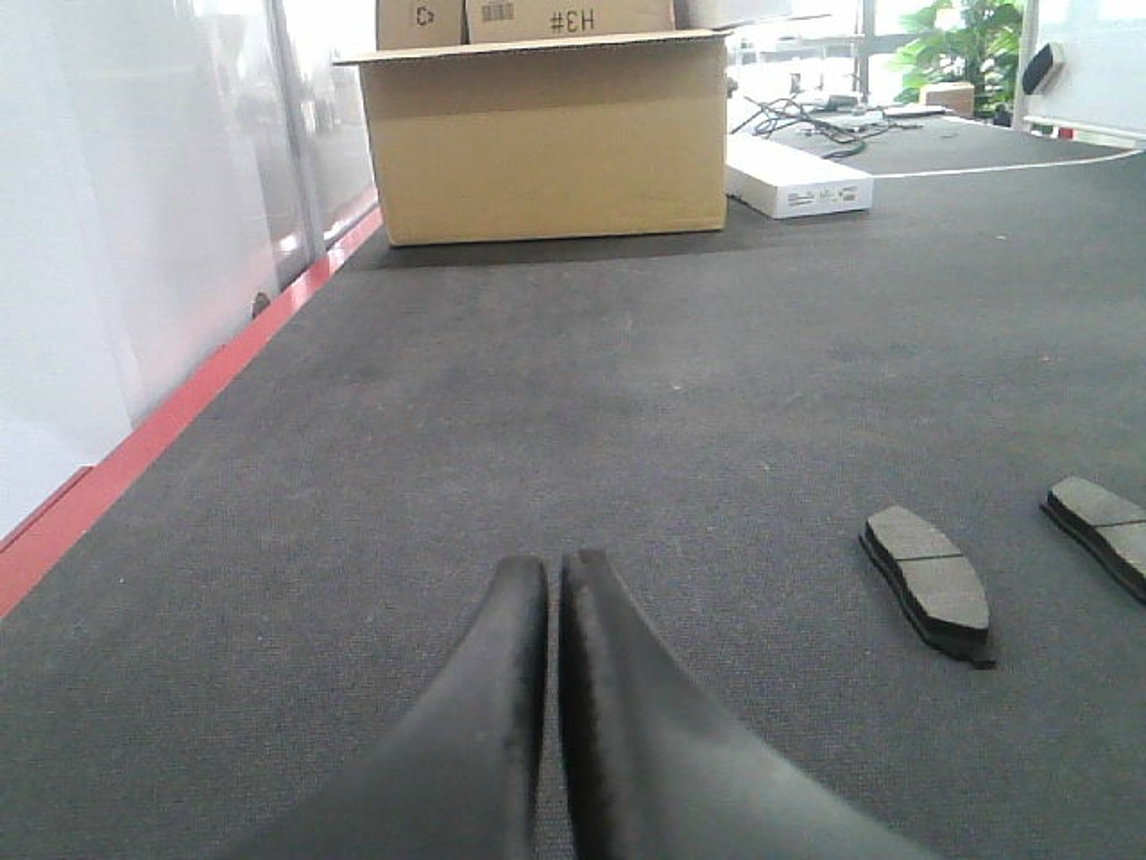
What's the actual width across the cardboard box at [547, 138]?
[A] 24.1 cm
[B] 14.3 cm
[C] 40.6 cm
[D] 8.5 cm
A

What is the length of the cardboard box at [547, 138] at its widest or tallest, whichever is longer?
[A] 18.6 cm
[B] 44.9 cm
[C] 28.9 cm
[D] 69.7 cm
B

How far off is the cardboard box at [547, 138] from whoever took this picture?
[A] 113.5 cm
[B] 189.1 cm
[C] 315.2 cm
A

